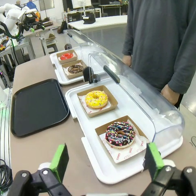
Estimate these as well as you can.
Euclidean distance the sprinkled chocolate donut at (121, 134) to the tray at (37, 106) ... 16.1 inches
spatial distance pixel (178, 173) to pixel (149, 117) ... 8.9 inches
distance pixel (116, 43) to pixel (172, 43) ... 105.5 inches
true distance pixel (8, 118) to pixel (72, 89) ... 19.0 inches
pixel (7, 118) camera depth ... 30.9 inches
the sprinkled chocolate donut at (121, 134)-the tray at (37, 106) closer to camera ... the sprinkled chocolate donut
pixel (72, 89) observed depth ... 26.2 inches
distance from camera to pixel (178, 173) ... 3.4 inches
